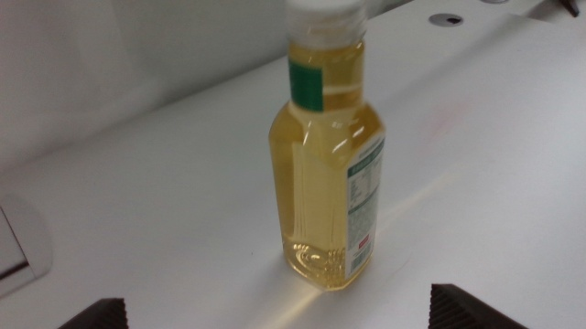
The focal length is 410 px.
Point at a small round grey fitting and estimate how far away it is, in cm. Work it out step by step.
Position in the image: (442, 19)
Edge pixels: (429, 20), (462, 20)
Apparent span = 462 - 429 = 33 px
Actual span ≈ 4.7 cm
Distance from the camera = focal length * actual span / apparent span = 410 * 4.7 / 33 = 58.4 cm
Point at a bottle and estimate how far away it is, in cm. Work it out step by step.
Position in the image: (326, 135)
Edge pixels: (270, 145), (383, 145)
Apparent span = 383 - 270 = 113 px
Actual span ≈ 6.3 cm
Distance from the camera = focal length * actual span / apparent span = 410 * 6.3 / 113 = 22.9 cm
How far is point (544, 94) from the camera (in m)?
0.450
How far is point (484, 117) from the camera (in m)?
0.426
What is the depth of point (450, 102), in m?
0.447
